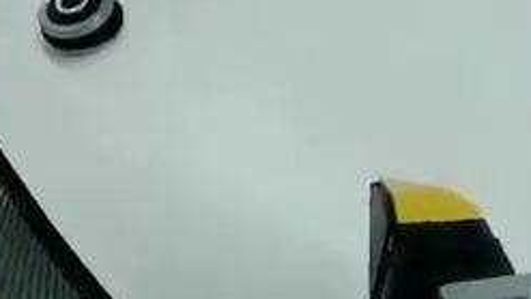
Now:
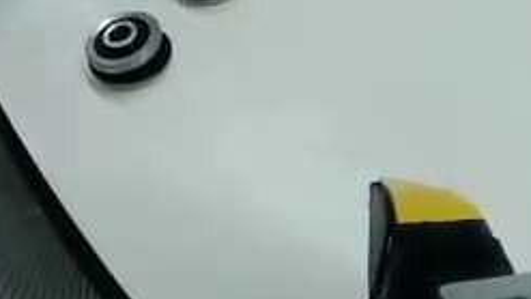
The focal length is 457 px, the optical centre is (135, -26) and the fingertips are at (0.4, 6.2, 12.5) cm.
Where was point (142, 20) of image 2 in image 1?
out of view
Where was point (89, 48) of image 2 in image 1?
[41, 14]
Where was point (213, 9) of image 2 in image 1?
out of view
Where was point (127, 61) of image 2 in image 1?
[80, 27]
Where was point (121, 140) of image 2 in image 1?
[75, 111]
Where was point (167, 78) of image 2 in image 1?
[119, 44]
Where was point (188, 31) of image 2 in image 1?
out of view
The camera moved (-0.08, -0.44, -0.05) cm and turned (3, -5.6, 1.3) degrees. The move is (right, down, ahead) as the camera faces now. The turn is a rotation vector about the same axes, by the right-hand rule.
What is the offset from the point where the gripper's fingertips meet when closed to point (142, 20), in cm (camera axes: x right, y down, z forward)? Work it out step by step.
Same point in image 1: out of view, so can't triangulate
Estimated depth ≈ 24.5 cm
Right of the camera = (x - centre x) × depth / focal length = (142 - 135) × 24.5 / 457 = 0.4 cm
Down from the camera = (y - centre y) × depth / focal length = (20 - (-26)) × 24.5 / 457 = 2.5 cm
From the fingertips = (right, down, depth) - fingertips = (0.4, 2.5, 24.5) - (0.4, 6.2, 12.5) = (0.0, -3.7, 12.0) cm
Between the fingers? no
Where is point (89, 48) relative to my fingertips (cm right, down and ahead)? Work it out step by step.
Same point in image 1: (41, 14)
Lens distortion: small
Without the rotation = (41, 14) rotated by (-3, 5.6, -1.3) degrees = (88, 39)
Shift in y = 39 - 48 = -9 px, too small to triangulate
Estimated depth ≈ 24.3 cm
Right of the camera = (x - centre x) × depth / focal length = (89 - 135) × 24.3 / 457 = -2.4 cm
Down from the camera = (y - centre y) × depth / focal length = (48 - (-26)) × 24.3 / 457 = 3.9 cm
From the fingertips = (right, down, depth) - fingertips = (-2.4, 3.9, 24.3) - (0.4, 6.2, 12.5) = (-2.8, -2.3, 11.8) cm
Between the fingers? no
